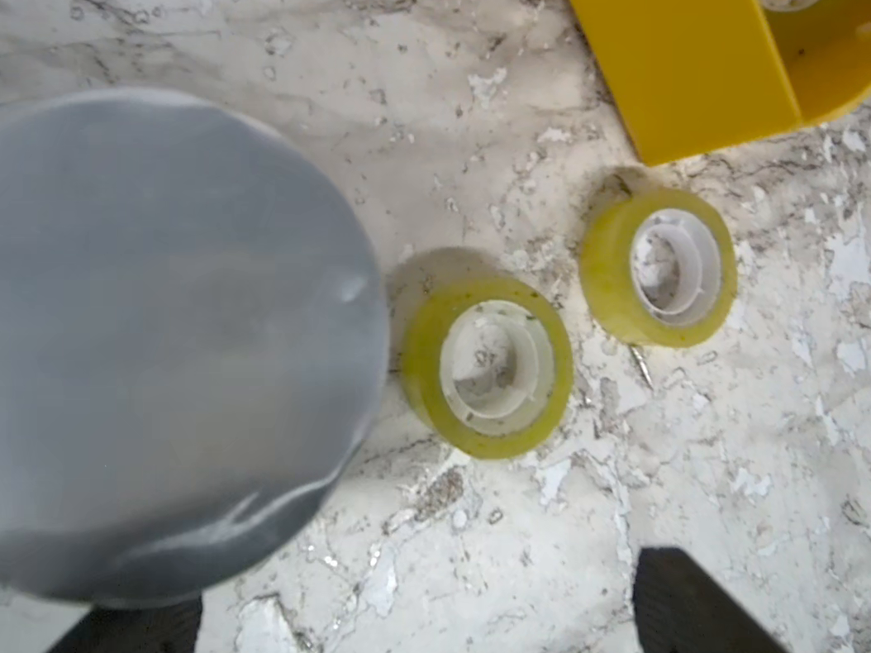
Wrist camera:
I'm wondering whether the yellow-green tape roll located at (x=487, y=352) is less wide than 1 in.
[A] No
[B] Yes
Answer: A
